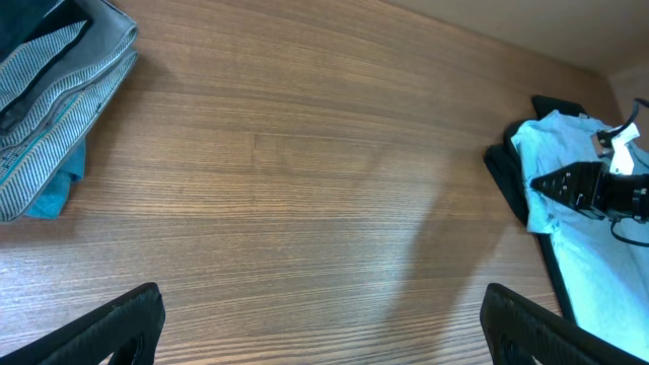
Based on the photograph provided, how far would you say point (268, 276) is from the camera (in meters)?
0.347

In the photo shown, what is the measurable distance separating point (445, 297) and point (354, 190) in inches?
7.39

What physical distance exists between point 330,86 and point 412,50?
0.193 meters

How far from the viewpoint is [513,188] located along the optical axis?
1.795 feet

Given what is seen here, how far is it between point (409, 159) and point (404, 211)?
0.080m

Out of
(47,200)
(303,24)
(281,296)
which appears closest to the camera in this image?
(47,200)

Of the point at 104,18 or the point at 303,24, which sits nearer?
the point at 104,18

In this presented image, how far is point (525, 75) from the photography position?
26.84 inches

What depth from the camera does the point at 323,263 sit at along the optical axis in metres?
0.377

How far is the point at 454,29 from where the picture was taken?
2.042 feet

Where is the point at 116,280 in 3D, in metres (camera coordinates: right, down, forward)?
(-0.186, 0.086, 0.291)

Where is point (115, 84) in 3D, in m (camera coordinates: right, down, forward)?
(-0.199, -0.094, 0.310)

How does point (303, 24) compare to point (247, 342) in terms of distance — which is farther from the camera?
point (303, 24)

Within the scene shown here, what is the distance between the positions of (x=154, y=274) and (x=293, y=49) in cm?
32.6

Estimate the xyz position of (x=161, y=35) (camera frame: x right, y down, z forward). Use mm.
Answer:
(-188, -170, 376)

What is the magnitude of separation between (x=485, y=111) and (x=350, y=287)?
0.417 metres

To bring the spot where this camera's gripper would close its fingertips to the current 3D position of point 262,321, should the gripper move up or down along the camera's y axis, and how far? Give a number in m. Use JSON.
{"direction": "down", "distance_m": 0.106}

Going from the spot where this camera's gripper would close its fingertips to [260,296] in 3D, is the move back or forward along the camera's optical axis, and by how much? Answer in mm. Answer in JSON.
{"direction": "forward", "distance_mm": 242}

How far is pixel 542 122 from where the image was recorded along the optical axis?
0.612m

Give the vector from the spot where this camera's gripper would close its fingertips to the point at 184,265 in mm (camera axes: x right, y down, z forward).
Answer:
(-135, 45, 222)

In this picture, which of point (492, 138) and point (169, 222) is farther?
point (492, 138)

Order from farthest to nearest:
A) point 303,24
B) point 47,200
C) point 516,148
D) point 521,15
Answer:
point 521,15
point 516,148
point 303,24
point 47,200

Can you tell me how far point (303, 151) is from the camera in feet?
1.342

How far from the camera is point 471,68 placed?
0.609m

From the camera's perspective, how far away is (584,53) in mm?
745

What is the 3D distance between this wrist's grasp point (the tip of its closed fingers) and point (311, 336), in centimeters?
28.3

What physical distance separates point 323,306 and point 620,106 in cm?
94.4
